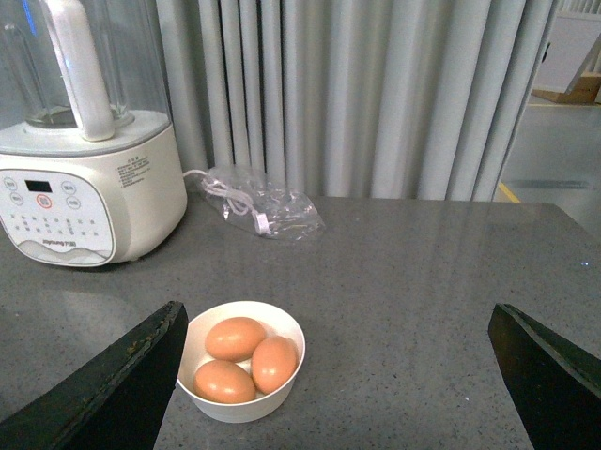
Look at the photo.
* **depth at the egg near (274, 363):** 32.9 centimeters
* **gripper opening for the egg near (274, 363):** 4.0 centimeters
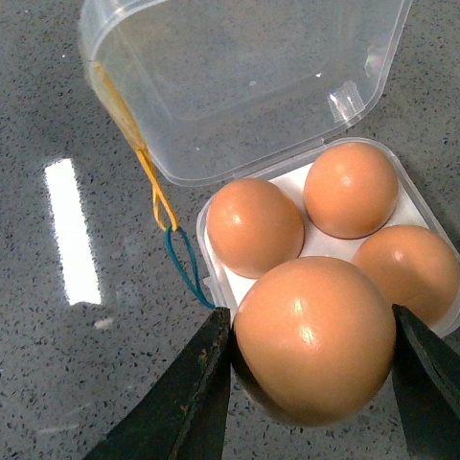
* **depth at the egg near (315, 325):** 8.3 centimeters
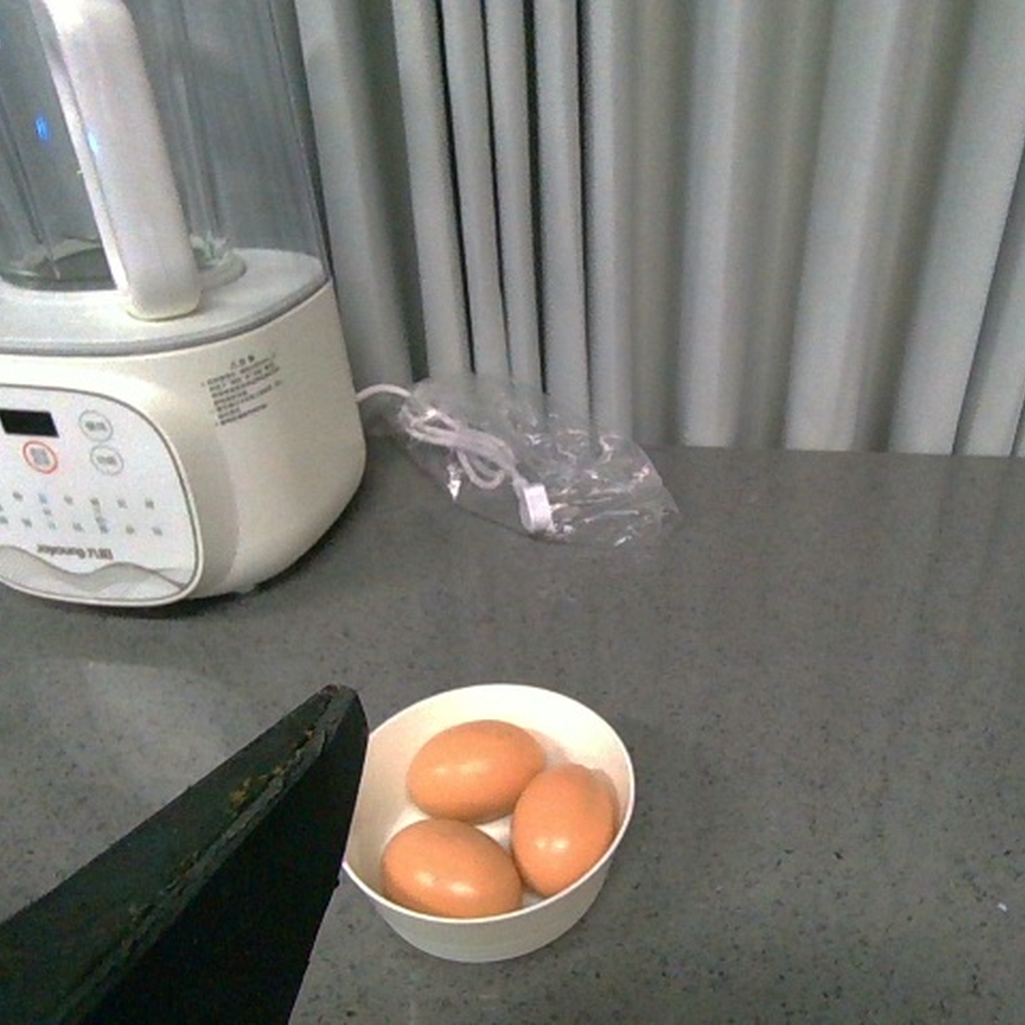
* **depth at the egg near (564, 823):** 32.9 centimeters
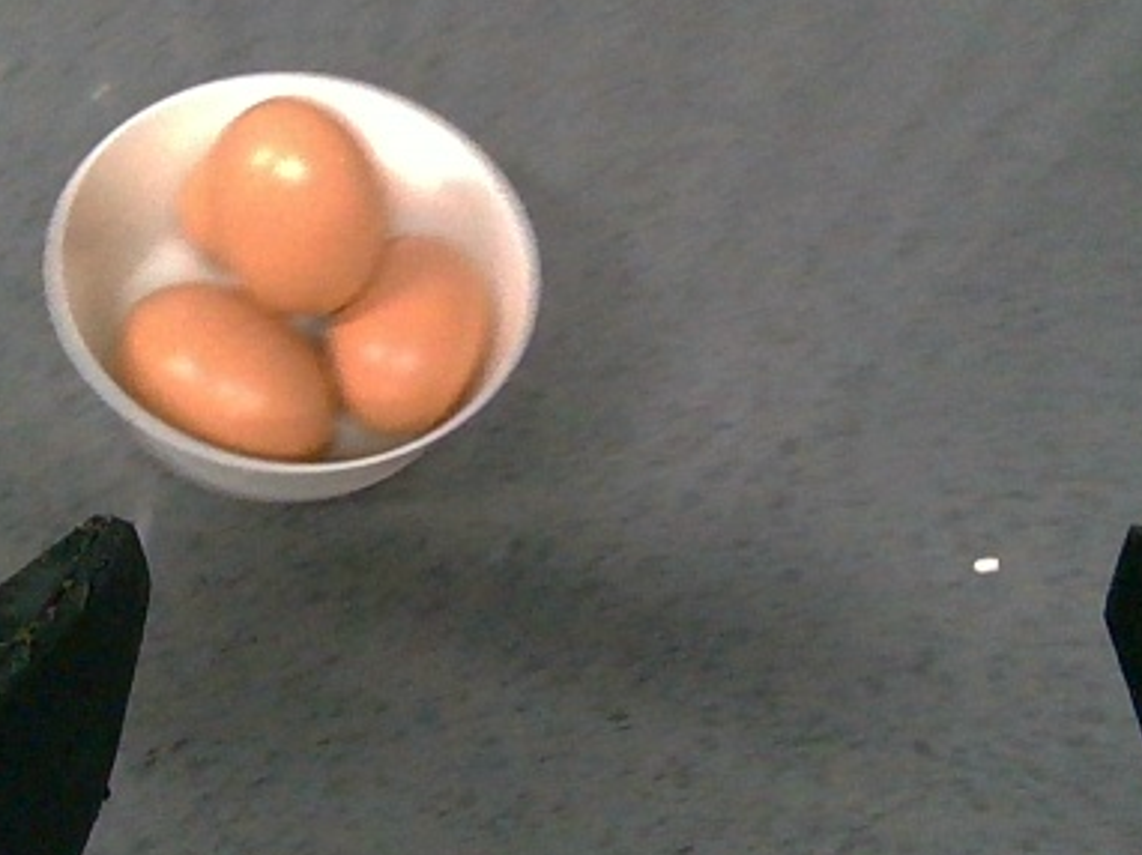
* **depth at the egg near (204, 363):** 28.0 centimeters
